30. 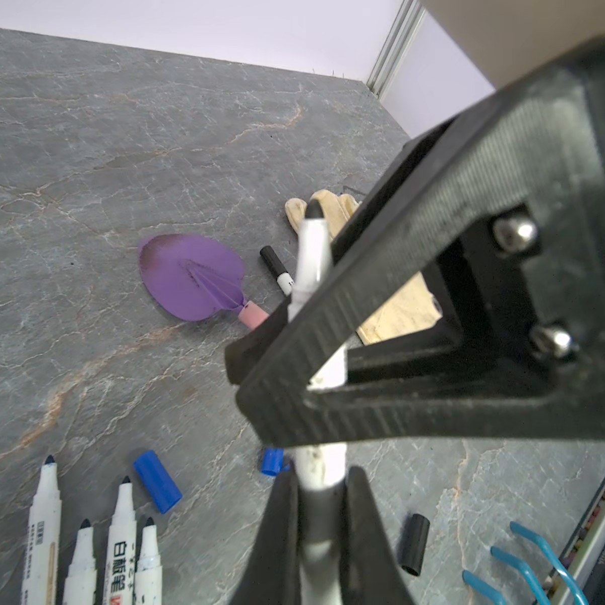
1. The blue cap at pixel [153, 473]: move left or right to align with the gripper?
Right.
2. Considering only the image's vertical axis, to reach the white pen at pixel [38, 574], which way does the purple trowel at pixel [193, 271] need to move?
Down.
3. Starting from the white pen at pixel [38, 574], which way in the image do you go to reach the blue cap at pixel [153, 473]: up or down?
Up.
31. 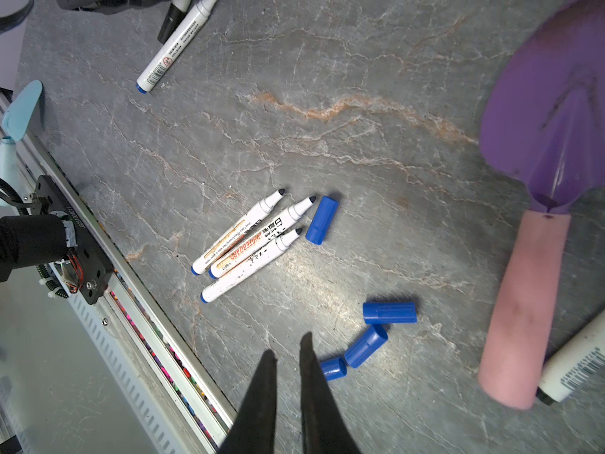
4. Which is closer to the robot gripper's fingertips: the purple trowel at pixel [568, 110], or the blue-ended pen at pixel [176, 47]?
The purple trowel.
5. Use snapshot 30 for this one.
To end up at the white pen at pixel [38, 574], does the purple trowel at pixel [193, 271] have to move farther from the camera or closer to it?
Closer.
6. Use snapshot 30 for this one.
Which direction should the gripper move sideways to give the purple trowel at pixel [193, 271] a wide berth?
Right.
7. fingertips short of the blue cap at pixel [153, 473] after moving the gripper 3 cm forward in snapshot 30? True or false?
True.
